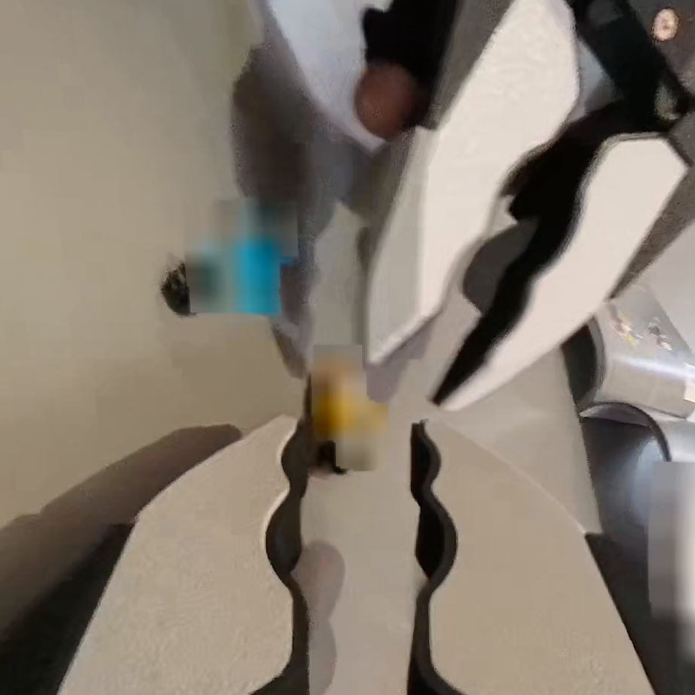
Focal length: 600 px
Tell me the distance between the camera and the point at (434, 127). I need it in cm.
14.8 cm
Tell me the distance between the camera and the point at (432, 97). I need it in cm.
14.7 cm
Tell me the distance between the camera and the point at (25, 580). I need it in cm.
11.6 cm
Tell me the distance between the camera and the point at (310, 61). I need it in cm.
25.5 cm
